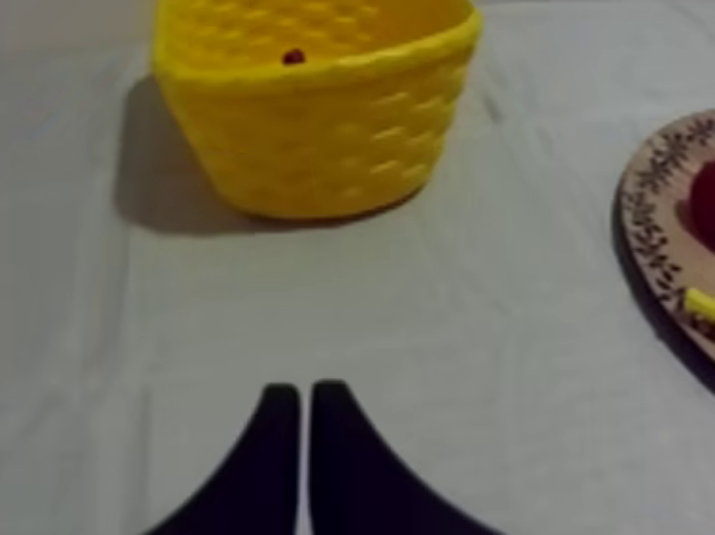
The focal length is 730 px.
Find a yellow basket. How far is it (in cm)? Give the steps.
Position in the image: (314, 134)
Opposite edges: (157, 75), (463, 75)
Apparent size = 463 - 157 = 306 px
Physical size ~ 17.0 cm
Distance from the camera = focal length * physical size / apparent size = 730 * 17.0 / 306 = 40.6 cm
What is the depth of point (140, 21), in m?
0.653
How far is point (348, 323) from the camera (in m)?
0.383
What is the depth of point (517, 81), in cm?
55.1
